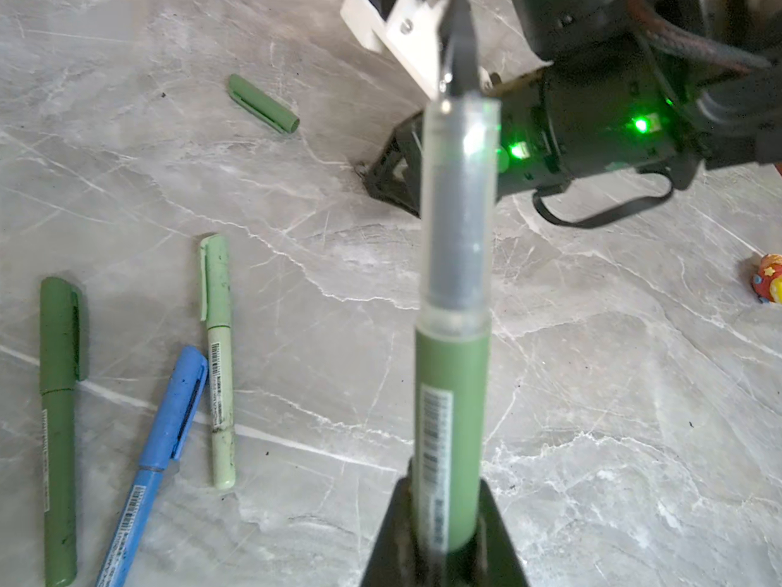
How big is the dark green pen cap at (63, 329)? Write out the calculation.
Physical size ≈ 5.4 cm
Edges: (63, 279), (63, 389)
Apparent size = 389 − 279 = 110 px
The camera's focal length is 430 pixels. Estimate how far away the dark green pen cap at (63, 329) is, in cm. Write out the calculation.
Distance = focal length × physical size ÷ apparent size = 430 × 5.4 ÷ 110 = 21.1 cm
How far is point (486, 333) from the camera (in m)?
0.062
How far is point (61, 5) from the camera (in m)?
0.307
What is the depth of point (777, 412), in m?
0.398
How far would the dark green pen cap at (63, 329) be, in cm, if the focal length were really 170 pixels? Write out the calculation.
Distance = focal length × physical size ÷ apparent size = 170 × 5.4 ÷ 110 = 8.3 cm
